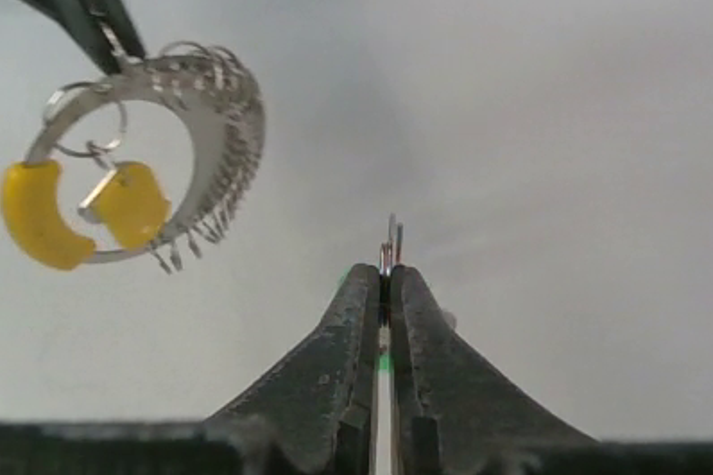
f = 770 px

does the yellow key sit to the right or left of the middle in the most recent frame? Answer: left
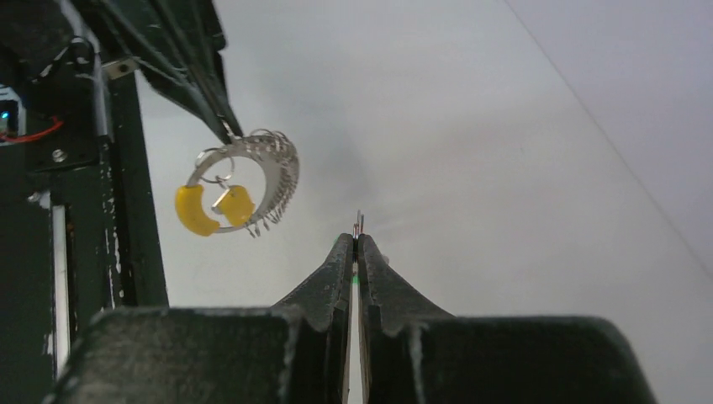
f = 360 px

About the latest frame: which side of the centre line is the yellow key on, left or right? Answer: left
